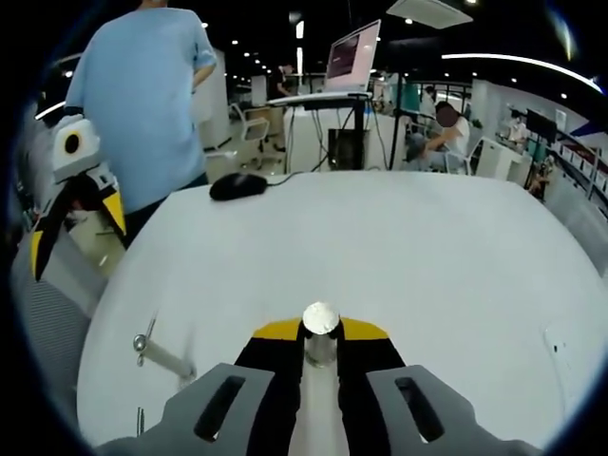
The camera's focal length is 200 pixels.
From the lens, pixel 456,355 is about 12 centimeters away.
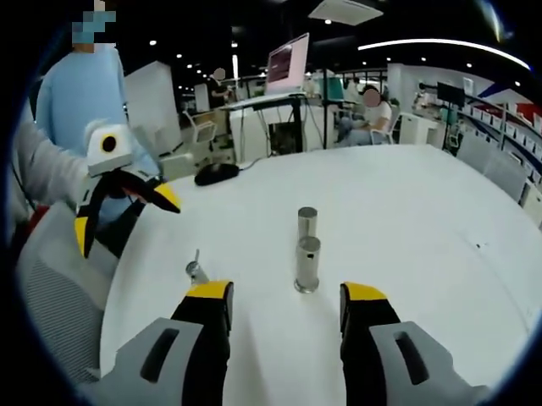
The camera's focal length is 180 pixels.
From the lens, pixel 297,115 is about 72 centimeters away.
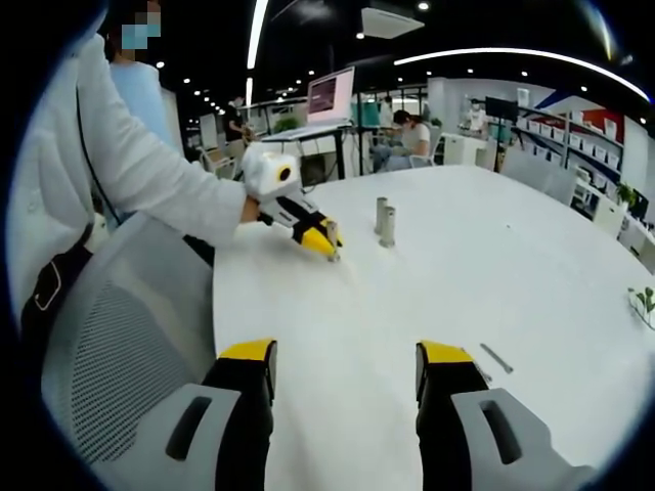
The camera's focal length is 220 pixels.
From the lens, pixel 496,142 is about 267 centimeters away.
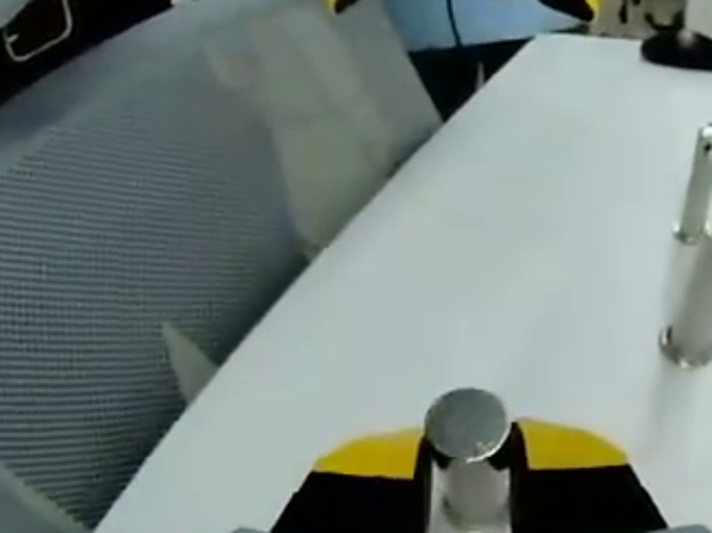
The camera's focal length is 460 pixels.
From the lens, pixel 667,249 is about 20 centimeters away.
